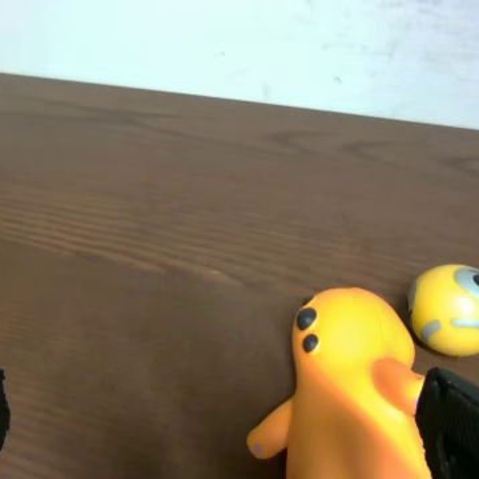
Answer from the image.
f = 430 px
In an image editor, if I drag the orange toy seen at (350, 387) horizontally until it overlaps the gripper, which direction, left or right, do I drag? left
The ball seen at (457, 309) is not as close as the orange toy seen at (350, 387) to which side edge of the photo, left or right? left
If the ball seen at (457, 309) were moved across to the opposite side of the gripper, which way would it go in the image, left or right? left
